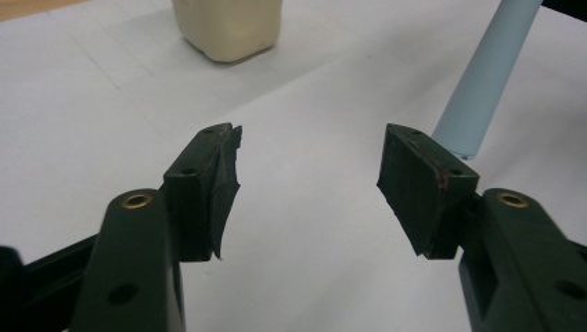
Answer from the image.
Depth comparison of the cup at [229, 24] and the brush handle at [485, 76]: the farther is the cup.
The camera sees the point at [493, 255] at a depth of 0.06 m.
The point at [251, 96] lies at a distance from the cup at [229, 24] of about 0.06 m.
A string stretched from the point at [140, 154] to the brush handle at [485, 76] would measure 0.24 m.
